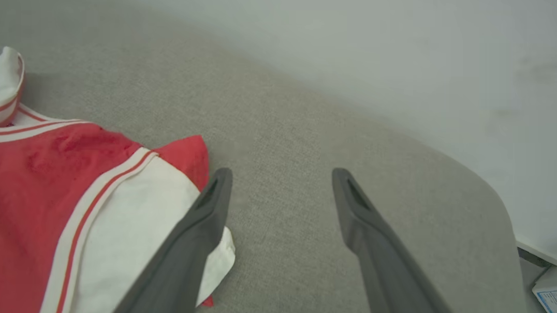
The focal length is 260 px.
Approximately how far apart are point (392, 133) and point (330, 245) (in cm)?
22.2

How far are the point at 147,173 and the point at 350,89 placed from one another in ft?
1.545

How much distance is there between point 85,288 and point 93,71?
0.250 m

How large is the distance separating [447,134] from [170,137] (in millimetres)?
561

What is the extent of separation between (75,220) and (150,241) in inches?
2.23

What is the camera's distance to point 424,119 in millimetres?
543

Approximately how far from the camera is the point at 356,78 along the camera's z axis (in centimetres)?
53.7

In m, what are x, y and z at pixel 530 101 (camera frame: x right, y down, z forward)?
(0.459, -0.100, 0.440)

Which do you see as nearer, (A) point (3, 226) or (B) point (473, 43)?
(A) point (3, 226)

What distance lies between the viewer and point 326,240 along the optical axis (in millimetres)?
250

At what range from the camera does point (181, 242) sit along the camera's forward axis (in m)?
0.073

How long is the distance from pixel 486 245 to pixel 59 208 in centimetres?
45.1

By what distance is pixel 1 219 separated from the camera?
0.173 metres

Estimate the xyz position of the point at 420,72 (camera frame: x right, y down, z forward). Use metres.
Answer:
(0.273, -0.161, 0.480)

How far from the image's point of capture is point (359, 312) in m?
0.222

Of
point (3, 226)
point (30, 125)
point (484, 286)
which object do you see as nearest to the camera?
point (3, 226)

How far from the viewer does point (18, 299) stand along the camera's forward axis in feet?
0.507

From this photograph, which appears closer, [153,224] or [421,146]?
[153,224]

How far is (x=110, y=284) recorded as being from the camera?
0.558 ft

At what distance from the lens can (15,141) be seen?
199 millimetres

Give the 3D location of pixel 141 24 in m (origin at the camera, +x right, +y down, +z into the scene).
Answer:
(-0.210, -0.202, 0.383)

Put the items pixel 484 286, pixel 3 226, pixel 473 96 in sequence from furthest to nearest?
1. pixel 473 96
2. pixel 484 286
3. pixel 3 226

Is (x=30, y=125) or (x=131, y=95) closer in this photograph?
(x=30, y=125)
